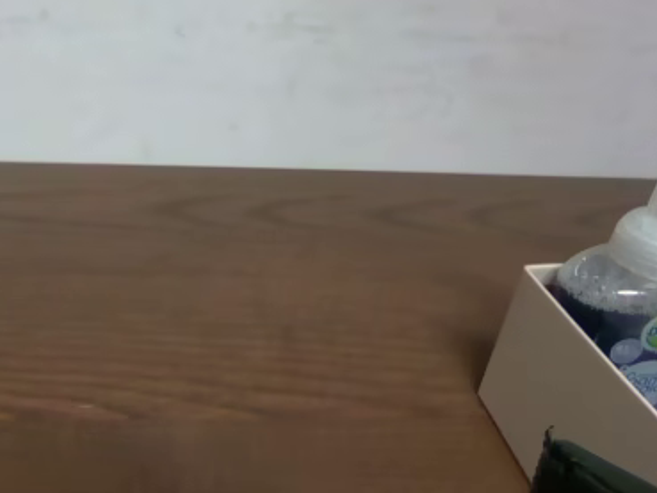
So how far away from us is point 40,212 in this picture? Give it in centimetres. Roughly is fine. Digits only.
48
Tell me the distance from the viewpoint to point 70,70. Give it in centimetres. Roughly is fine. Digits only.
53
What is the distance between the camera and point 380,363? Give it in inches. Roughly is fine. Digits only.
15
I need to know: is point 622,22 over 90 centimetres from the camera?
Nope.
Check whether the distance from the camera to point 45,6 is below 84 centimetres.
Yep.
